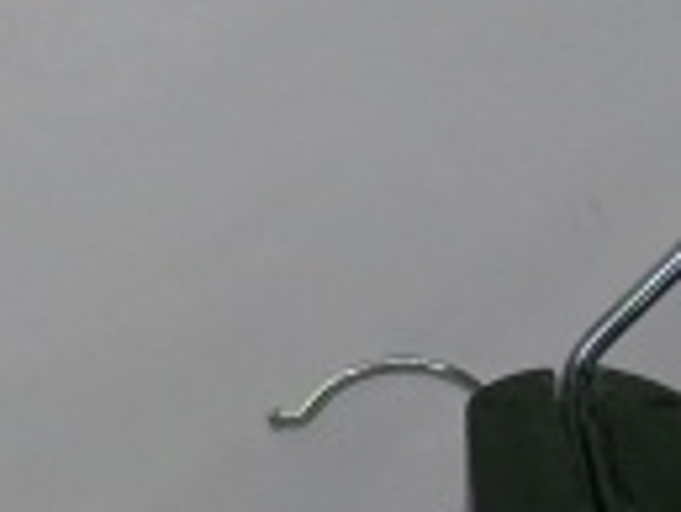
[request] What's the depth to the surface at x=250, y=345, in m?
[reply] 0.271
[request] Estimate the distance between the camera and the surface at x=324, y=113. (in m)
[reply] 0.331
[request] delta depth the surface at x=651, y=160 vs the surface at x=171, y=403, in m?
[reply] 0.044
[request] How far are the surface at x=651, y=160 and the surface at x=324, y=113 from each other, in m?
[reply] 0.092
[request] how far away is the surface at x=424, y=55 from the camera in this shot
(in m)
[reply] 0.347
